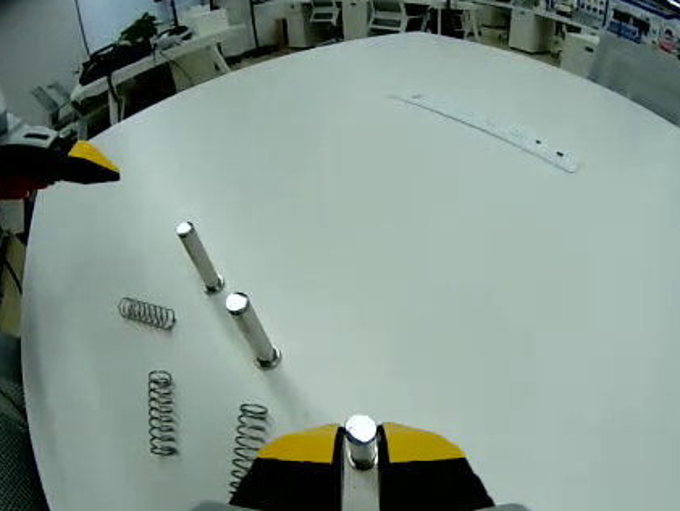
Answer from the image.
Looking at this photo, what's the depth of the end pin located at <360, 432>?
A) 22.9 cm
B) 11.1 cm
B) 11.1 cm
How far away from the viewer does pixel <574, 109> sit?
A) 101.7 cm
B) 46.8 cm
B) 46.8 cm
how much further back is pixel <228, 102> compared to pixel <603, 405>
A) 224.7 cm
B) 126.5 cm
C) 71.2 cm
D) 40.1 cm
D) 40.1 cm
Between pixel <265, 16> and pixel <454, 50>, what's closest to the camera?
A) pixel <454, 50>
B) pixel <265, 16>
A) pixel <454, 50>
what depth is pixel <283, 398> at
A) 36.2 cm
B) 18.1 cm
B) 18.1 cm
